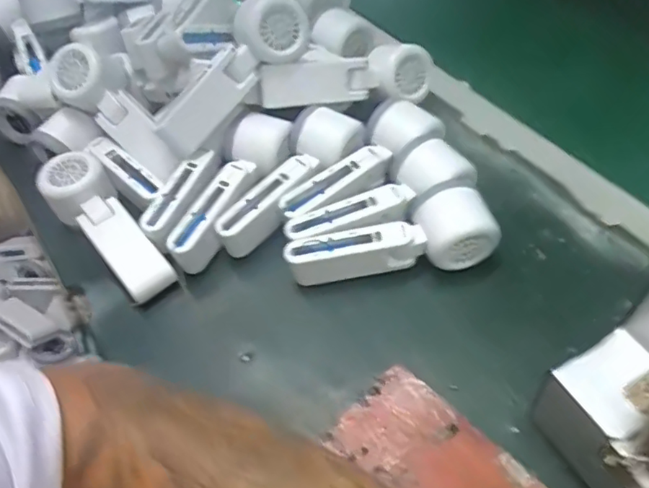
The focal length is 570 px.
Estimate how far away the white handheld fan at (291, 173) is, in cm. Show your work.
Edges: (224, 246), (356, 120)
Physical span ≈ 16.3 cm
Span in the image = √((356 − 224)² + (246 − 120)²) = 182 px
Depth = focal length × physical span / span in the image = 570 × 16.3 / 182 = 51.0 cm
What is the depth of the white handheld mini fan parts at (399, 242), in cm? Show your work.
Edges: (293, 276), (487, 212)
Physical span ≈ 16.7 cm
Span in the image = √((487 − 293)² + (276 − 212)²) = 204 px
Depth = focal length × physical span / span in the image = 570 × 16.7 / 204 = 46.7 cm
